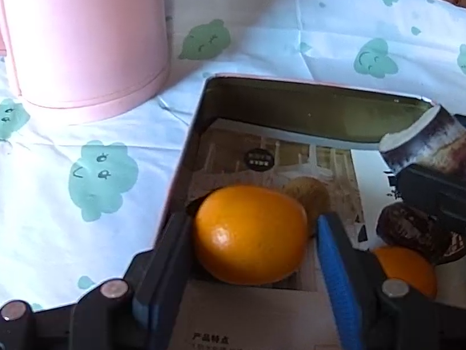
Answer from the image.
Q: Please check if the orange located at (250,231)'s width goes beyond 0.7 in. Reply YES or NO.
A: YES
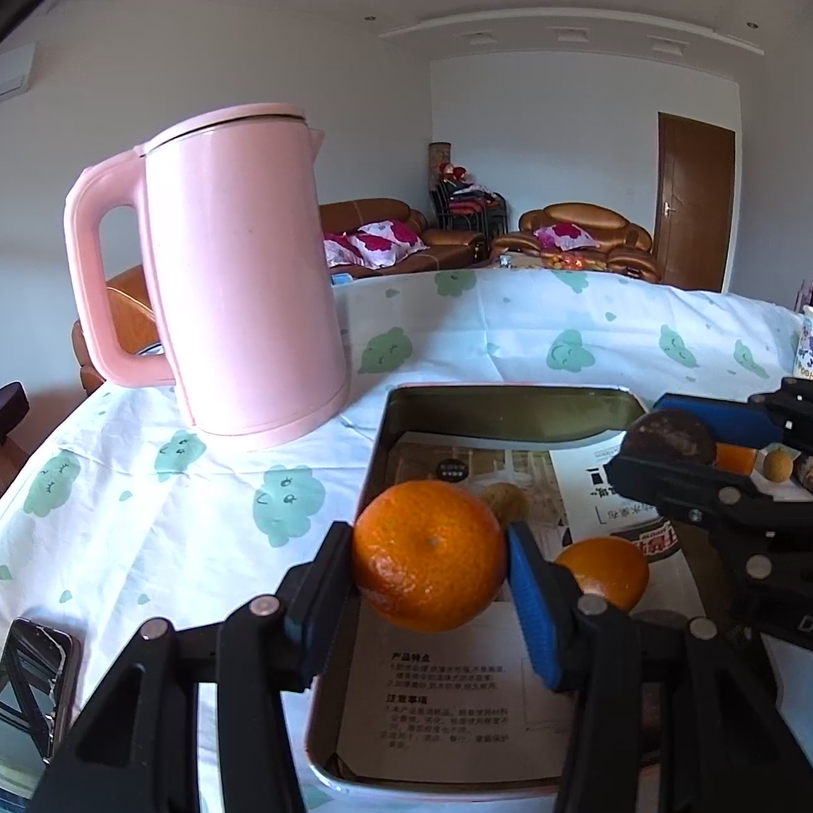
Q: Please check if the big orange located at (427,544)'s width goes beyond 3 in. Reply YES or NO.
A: NO
